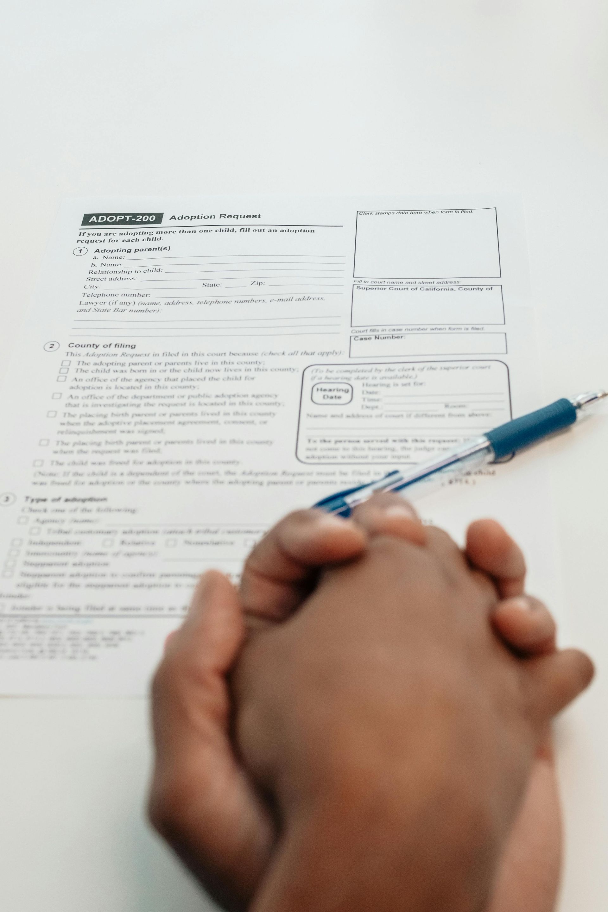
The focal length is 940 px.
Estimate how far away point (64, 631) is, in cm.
35.3
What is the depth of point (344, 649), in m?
0.27
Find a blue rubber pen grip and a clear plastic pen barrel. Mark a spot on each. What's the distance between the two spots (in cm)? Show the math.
Blue rubber pen grip: pixel (531, 428), depth ≈ 37.9 cm
Clear plastic pen barrel: pixel (430, 472), depth ≈ 37.3 cm
Difference across the image ≈ 4.5 cm
Depth difference = 37.9 - 37.3 = 0.6 cm
Total distance = √(difference across the image² + depth difference²) = √(4.5² + 0.6²) = 4.5 cm
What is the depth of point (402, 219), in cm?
46.1
